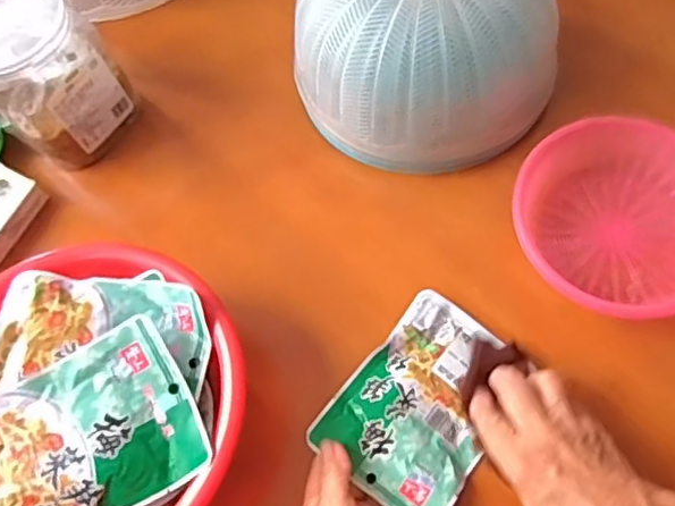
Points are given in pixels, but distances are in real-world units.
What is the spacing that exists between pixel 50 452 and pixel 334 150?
32.3 centimetres

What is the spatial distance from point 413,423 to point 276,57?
371 mm

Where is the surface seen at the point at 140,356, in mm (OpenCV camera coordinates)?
(-130, 69, 459)

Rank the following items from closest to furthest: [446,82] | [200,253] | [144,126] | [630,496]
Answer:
1. [630,496]
2. [446,82]
3. [200,253]
4. [144,126]

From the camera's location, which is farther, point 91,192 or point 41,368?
point 91,192

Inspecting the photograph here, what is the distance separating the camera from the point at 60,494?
0.439 metres

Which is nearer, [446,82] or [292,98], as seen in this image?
[446,82]

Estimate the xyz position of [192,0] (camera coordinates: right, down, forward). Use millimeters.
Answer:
(-156, -277, 714)

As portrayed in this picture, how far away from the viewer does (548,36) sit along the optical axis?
1.781 feet

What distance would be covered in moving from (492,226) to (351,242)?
0.403ft

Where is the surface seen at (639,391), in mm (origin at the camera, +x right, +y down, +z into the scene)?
(231, 106, 483)

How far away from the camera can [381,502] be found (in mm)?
462

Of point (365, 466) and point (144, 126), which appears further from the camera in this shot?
point (144, 126)

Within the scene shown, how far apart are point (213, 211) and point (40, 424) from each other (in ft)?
0.725

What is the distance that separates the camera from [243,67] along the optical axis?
0.642 metres

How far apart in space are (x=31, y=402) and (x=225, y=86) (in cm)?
33.0

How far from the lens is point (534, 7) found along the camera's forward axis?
1.695ft

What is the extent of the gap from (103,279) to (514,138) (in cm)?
35.3

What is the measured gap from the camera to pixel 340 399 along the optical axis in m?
0.489

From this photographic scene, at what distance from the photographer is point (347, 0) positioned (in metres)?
0.524

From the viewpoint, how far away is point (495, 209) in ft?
1.790

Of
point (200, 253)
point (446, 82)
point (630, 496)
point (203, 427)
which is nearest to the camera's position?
point (630, 496)

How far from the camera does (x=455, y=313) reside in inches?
20.32
